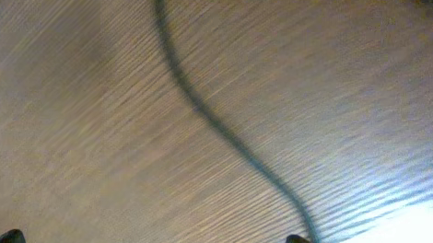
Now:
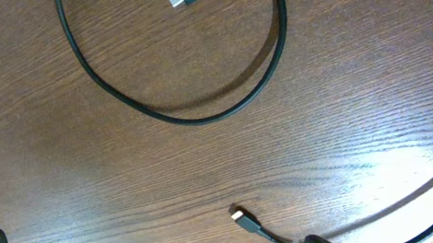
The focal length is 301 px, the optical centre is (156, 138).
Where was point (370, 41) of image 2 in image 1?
[194, 184]
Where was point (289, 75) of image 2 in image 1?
[137, 221]
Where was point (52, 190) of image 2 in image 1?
out of view
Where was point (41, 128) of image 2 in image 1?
out of view
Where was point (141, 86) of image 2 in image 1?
out of view
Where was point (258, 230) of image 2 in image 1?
out of view
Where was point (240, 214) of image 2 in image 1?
out of view
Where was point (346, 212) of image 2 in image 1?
out of view
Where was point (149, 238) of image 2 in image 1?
out of view
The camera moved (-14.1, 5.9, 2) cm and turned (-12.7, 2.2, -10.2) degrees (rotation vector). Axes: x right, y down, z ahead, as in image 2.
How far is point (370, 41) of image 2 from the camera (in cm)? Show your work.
Match in image 1: (194, 184)
Lens distortion: small
Without the rotation = (194, 184) rotated by (12.7, -2.2, 10.2) degrees = (179, 122)
Parallax in x = 179 − 370 = -191 px
Pixels from centre = 179 − 156 = 23 px
Depth = (focal length × move right − pixels from centre × move ahead) ÷ parallax = (301 × (-14.1) − 23 × 2) ÷ (-191) = (-4244.1 − 46) ÷ (-191) = -4290.1 ÷ (-191) = 22.5 cm
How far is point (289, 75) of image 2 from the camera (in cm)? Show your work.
Match in image 1: (137, 221)
Lens distortion: small
Without the rotation = (137, 221) rotated by (12.7, -2.2, 10.2) degrees = (118, 147)
Parallax in x = 118 − 289 = -171 px
Pixels from centre = 118 − 156 = -38 px
Depth = (focal length × move right − pixels from centre × move ahead) ÷ parallax = (301 × (-14.1) − (-38) × 2) ÷ (-171) = (-4244.1 − (-76)) ÷ (-171) = -4168.1 ÷ (-171) = 24.4 cm
